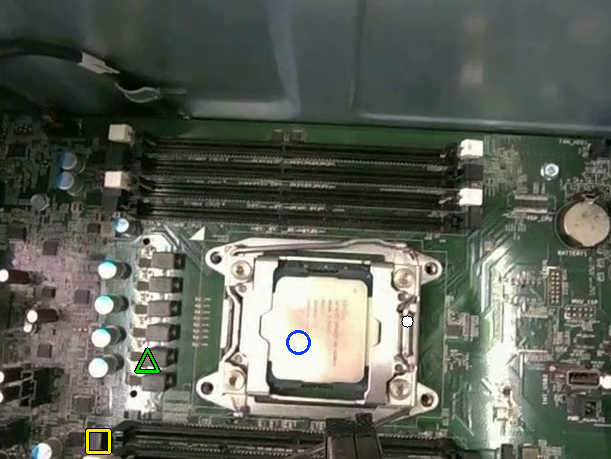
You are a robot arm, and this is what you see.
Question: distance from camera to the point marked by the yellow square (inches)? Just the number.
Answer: 7.2

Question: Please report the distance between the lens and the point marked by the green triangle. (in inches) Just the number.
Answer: 7.8

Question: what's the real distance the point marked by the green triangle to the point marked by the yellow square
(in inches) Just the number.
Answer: 1.4

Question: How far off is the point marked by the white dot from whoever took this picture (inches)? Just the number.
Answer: 7.8

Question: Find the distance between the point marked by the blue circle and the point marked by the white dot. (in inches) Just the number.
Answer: 1.8

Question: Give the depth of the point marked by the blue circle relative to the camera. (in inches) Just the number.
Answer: 7.7

